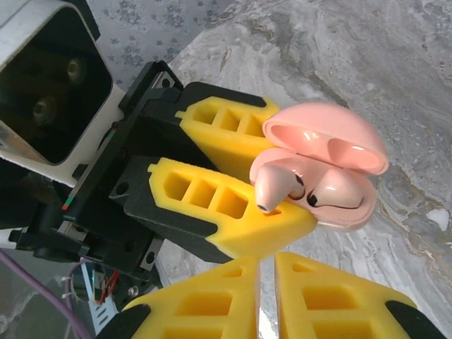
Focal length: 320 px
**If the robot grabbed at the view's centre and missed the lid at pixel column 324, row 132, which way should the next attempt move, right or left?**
right

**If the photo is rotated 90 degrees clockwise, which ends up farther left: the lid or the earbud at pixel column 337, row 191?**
the earbud

